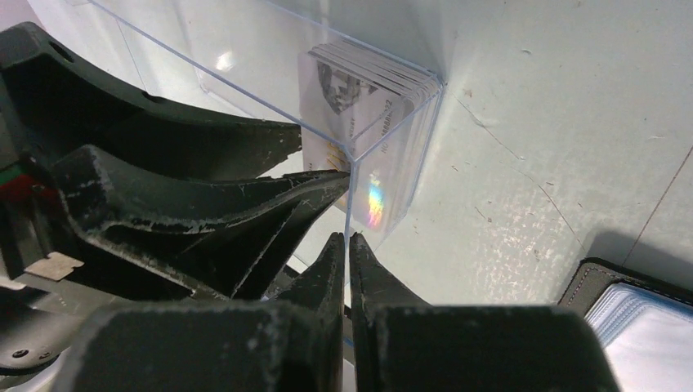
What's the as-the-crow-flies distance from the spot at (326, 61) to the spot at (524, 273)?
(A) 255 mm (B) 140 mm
B
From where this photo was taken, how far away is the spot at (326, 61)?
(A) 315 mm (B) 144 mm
B
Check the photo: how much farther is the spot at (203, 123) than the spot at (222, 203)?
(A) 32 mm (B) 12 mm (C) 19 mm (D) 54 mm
A
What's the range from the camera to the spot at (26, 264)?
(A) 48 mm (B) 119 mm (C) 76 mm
C
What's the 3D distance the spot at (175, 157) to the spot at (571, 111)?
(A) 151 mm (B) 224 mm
A
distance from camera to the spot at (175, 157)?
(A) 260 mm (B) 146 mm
B
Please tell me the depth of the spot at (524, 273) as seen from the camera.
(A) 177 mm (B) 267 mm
A
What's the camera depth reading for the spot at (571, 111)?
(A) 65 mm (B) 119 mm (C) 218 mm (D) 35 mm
B
